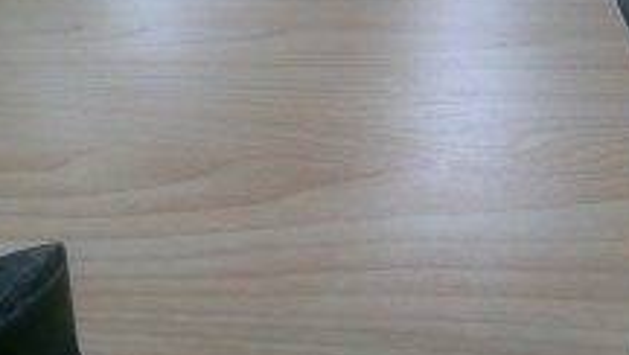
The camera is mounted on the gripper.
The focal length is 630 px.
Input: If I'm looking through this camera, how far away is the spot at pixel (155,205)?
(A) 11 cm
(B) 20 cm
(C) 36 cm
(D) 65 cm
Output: B
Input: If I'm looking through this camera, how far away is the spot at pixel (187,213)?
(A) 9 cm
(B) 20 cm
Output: B
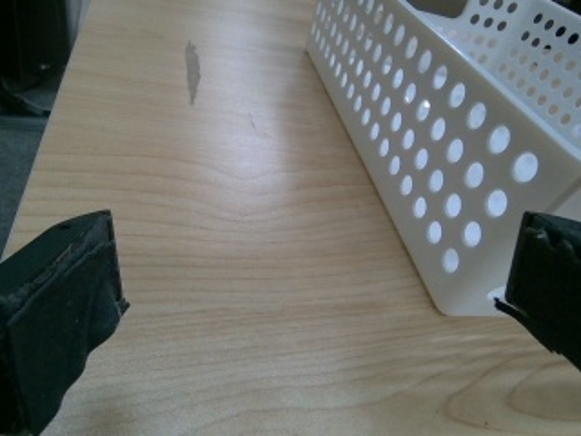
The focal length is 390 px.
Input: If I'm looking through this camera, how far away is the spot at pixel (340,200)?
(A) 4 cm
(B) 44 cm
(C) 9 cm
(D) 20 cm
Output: D
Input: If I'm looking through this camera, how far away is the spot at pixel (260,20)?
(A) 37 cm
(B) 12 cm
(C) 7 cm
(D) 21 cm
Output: A
